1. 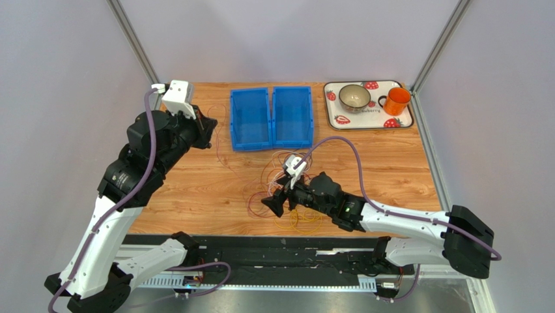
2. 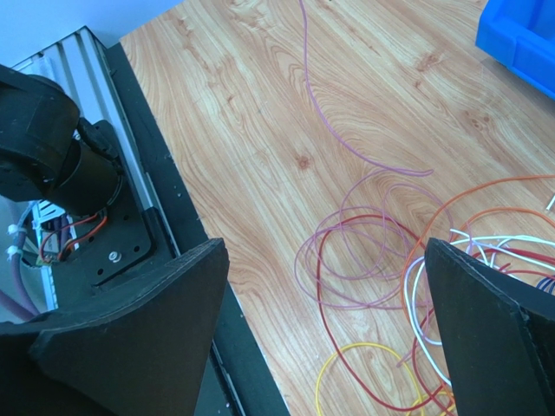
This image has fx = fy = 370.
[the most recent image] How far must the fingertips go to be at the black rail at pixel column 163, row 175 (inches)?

12.6

